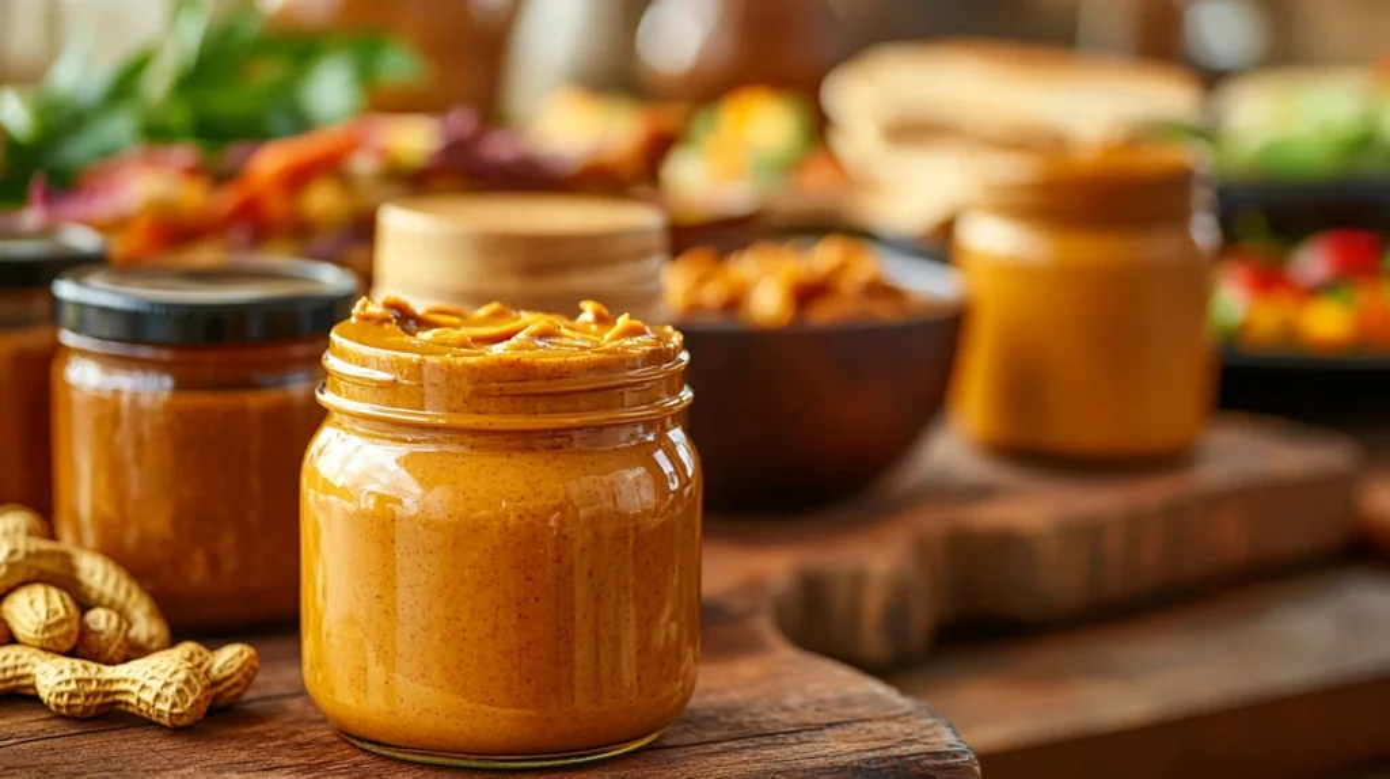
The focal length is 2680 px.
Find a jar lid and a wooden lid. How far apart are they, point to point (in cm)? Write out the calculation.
Jar lid: at (207, 300), depth ~ 64.5 cm
Wooden lid: at (511, 236), depth ~ 69.8 cm
Difference in the image plane ~ 7.2 cm
Depth difference = 69.8 - 64.5 = 5.3 cm
Straight-line distance = sqrt(difference in the image plane**2 + depth difference**2) = sqrt(7.2**2 + 5.3**2) = 8.9 cm
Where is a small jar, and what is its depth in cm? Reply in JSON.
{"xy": [501, 536], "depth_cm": 56.8}
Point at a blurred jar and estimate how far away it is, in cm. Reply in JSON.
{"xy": [192, 426], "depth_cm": 64.4}
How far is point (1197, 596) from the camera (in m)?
0.901
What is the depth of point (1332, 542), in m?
0.940
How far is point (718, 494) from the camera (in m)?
0.838
